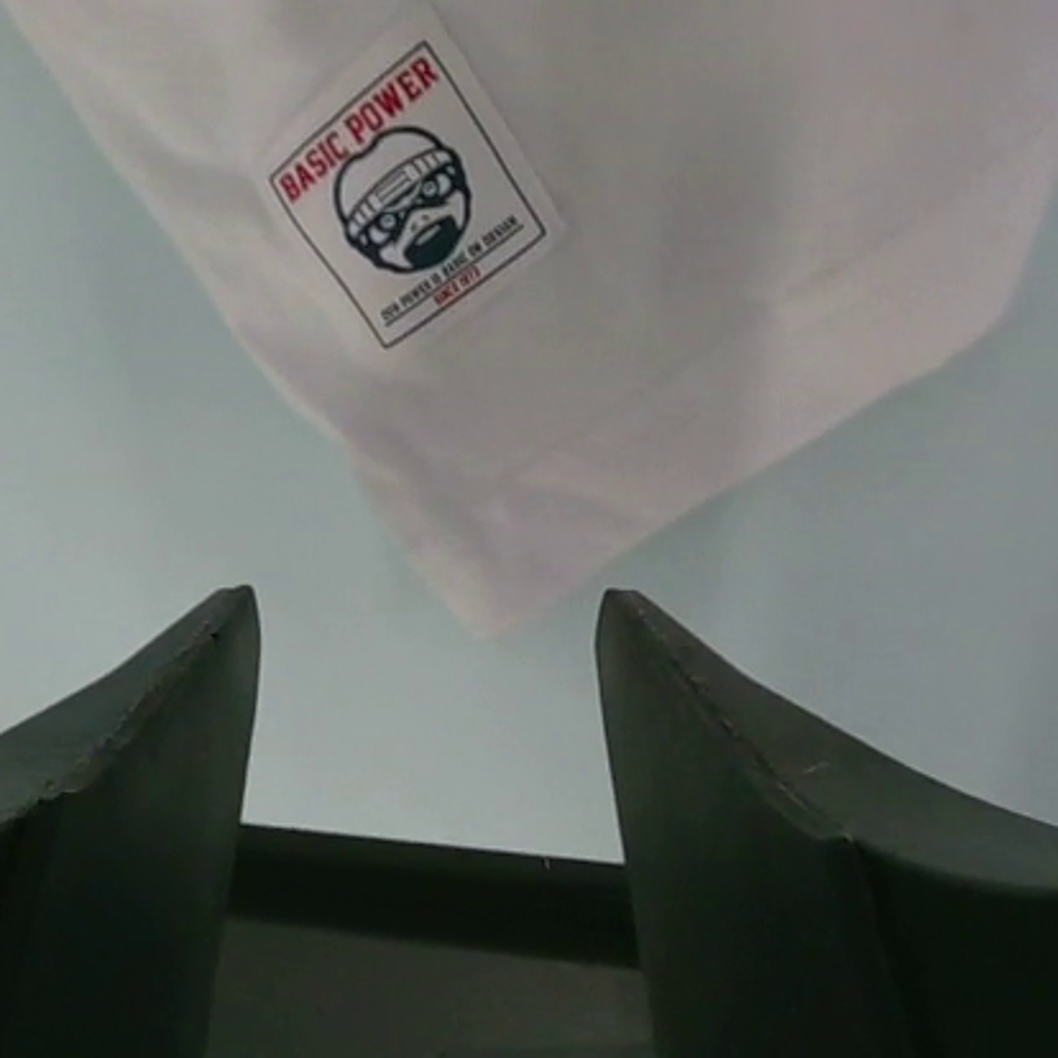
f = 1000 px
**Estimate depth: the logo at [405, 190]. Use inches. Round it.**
~7 in

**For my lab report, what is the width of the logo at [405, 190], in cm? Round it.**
~4 cm

